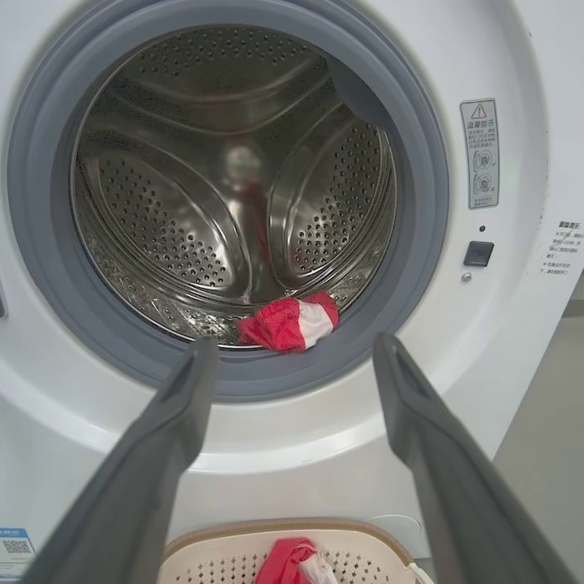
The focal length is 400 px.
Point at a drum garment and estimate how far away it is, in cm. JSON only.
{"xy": [288, 322], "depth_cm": 43.1}
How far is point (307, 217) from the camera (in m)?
0.67
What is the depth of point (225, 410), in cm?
39.8
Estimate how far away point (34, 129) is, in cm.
26.0
